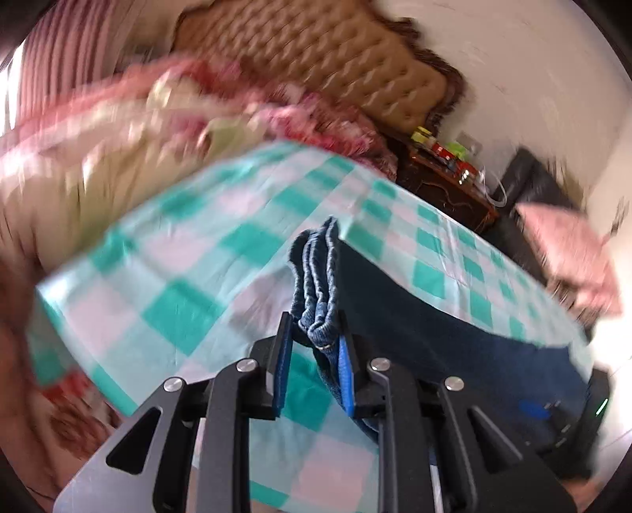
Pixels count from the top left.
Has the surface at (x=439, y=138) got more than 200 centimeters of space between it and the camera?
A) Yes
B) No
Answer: B
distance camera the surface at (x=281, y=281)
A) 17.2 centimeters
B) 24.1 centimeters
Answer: B
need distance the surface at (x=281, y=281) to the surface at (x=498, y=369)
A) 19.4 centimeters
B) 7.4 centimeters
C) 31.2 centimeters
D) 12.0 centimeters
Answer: C
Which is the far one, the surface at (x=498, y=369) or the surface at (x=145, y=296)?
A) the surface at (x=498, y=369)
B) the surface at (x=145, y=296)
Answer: A
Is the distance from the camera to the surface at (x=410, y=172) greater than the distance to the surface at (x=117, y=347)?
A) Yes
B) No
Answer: A
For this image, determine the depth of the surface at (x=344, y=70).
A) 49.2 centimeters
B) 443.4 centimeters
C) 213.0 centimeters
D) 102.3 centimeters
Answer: D
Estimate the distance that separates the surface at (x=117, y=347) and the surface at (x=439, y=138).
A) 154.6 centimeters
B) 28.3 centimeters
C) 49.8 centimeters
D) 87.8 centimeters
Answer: A
